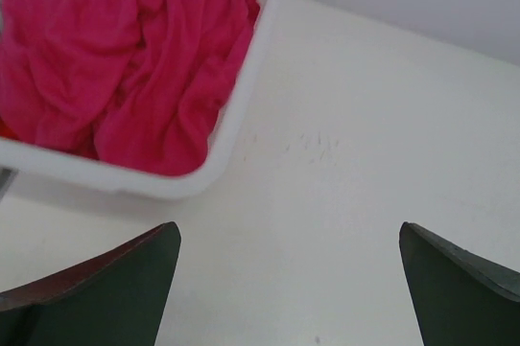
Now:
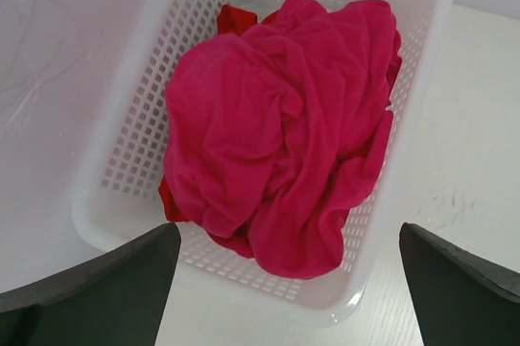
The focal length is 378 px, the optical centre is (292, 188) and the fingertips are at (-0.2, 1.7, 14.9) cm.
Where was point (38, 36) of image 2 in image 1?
out of view
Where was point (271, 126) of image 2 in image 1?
[127, 15]
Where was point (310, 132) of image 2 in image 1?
[169, 23]
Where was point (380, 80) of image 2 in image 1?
[238, 2]
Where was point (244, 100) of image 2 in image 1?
out of view
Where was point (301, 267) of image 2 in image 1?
[158, 164]
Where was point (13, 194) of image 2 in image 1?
out of view
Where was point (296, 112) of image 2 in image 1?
[155, 5]
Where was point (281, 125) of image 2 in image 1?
[138, 16]
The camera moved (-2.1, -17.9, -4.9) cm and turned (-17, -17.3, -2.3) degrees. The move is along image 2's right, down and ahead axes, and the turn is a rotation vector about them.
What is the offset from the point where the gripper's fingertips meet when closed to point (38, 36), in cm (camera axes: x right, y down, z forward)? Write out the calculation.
Match in image 1: out of view, so can't triangulate
Depth ≈ 24.9 cm
Right of the camera ≈ -17.0 cm
Down from the camera ≈ -10.1 cm
Offset = (right, down, depth) − fingertips = (-17.0, -10.1, 24.9) − (-0.2, 1.7, 14.9) = (-16.8, -11.8, 10.0) cm
Is that point where the fingertips would close? no
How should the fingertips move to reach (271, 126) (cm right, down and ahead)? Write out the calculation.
Match in image 1: (127, 15)
Lens distortion: small
With the camera's turn undone = (127, 15) rotated by (17, 17.3, 2.3) degrees = (242, -128)
Disparity in y = -128 − 126 = -254 px
Pixels from centre = -128 − 188 = -316 px
Depth = (focal length × move down − pixels from centre × move ahead) / disparity = (378 × (-17.9) − (-316) × (-4.9)) / (-254) = (-6766.2 − 1548.4) / (-254) = -8314.6 / (-254) = 32.7 cm
Right of the camera = (x − centre x) × depth / focal length = (271 − 292) × 32.7 / 378 = -1.8 cm
Down from the camera = (y − centre y) × depth / focal length = (126 − 188) × 32.7 / 378 = -5.4 cm
Offset = (right, down, depth) − fingertips = (-1.8, -5.4, 32.7) − (-0.2, 1.7, 14.9) = (-1.6, -7.1, 17.8) cm
Is that point where the fingertips would close? no
